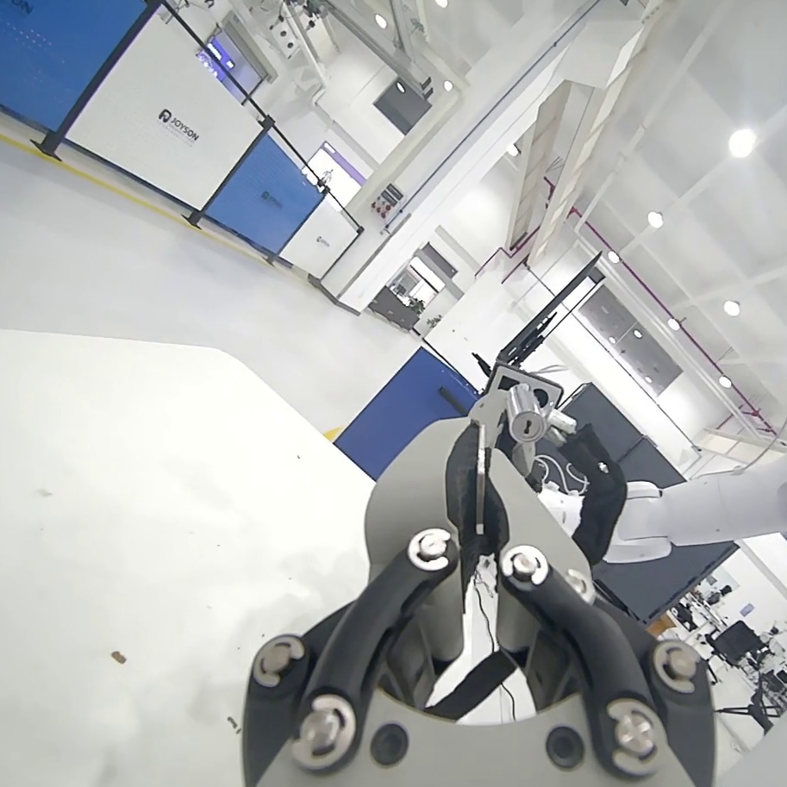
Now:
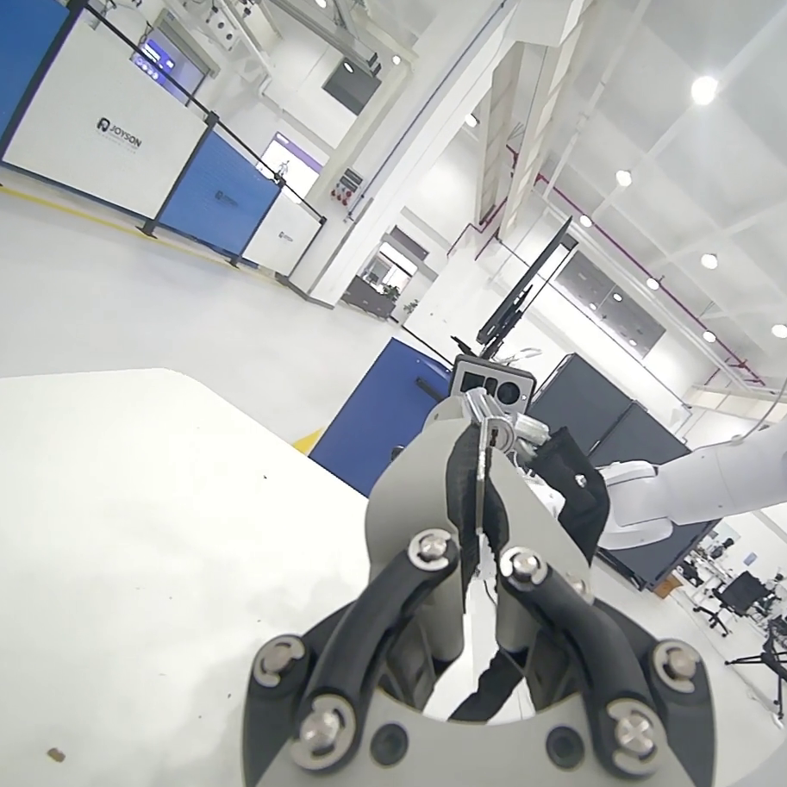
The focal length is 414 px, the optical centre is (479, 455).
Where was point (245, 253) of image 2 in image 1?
[282, 253]
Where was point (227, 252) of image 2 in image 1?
[266, 249]
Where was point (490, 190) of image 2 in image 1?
[523, 217]
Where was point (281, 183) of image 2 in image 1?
[325, 190]
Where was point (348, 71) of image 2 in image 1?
[400, 91]
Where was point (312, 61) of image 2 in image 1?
[366, 78]
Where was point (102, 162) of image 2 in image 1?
[158, 150]
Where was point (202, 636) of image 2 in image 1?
[243, 582]
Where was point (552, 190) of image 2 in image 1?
[584, 225]
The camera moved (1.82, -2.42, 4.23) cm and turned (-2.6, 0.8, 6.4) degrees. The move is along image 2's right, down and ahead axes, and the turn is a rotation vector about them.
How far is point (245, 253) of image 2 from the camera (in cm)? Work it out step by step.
Match in image 1: (282, 253)
Lens distortion: small
Corrected for the turn = (282, 253) rotated by (2.6, -0.8, -6.4) degrees = (247, 252)
Shift in x = 247 - 245 = 2 px, too small to triangulate
Depth: about 478.4 cm
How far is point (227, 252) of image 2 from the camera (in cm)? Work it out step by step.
Match in image 1: (266, 249)
Lens distortion: too large to triangulate
Depth: about 451.1 cm
